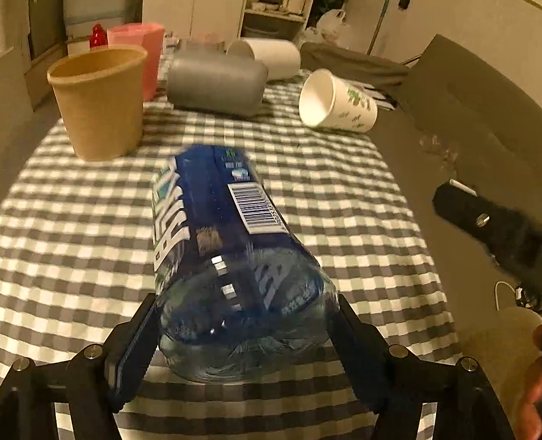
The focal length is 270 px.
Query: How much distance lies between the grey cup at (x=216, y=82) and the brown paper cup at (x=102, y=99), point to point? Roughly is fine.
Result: About 124 mm
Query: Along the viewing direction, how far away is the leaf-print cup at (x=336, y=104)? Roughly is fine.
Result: About 270 mm
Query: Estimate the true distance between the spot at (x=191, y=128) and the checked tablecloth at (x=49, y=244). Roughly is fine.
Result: About 178 mm
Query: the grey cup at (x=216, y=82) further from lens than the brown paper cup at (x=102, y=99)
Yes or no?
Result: Yes
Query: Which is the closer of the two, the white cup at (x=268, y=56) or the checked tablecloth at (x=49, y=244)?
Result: The checked tablecloth
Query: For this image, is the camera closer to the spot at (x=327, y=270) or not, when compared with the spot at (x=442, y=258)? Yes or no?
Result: Yes
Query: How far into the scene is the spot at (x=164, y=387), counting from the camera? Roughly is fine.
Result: About 112 mm
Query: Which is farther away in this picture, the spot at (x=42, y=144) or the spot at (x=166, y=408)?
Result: The spot at (x=42, y=144)
